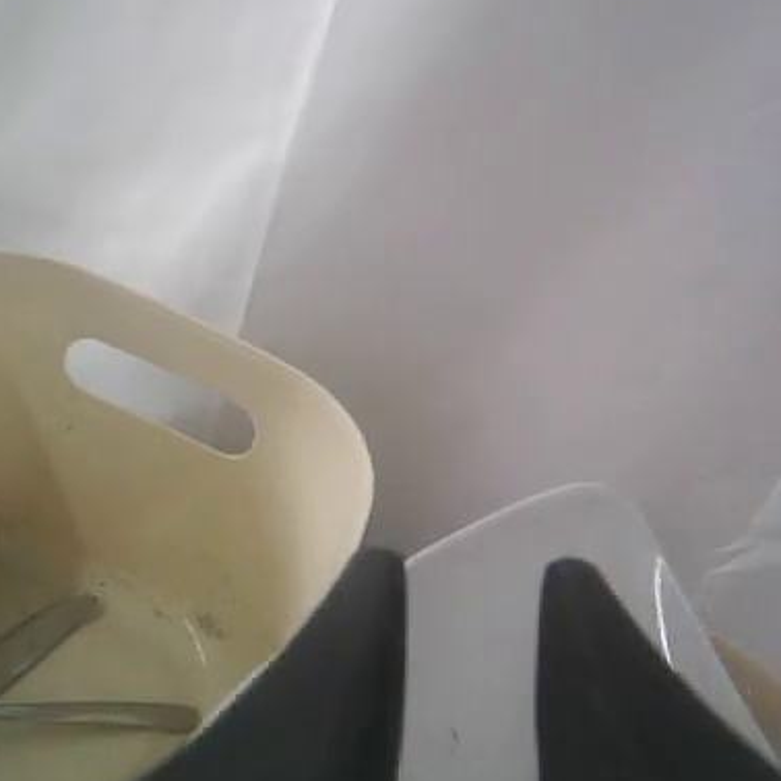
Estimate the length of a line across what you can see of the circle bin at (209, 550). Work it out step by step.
Actual size ~ 15.5 cm
Opposite edges: (81, 696), (103, 282)
Size in the image = sqrt((103 - 81)**2 + (696 - 282)**2) = 415 px
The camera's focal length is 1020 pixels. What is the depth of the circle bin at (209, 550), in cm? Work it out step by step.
Distance = focal length * actual size / size in the image = 1020 * 15.5 / 415 = 38.1 cm
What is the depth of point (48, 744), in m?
0.362
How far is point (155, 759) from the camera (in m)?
0.372
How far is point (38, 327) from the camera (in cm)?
37.5
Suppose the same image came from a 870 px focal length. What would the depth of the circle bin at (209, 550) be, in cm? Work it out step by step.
Distance = focal length * actual size / size in the image = 870 * 15.5 / 415 = 32.5 cm
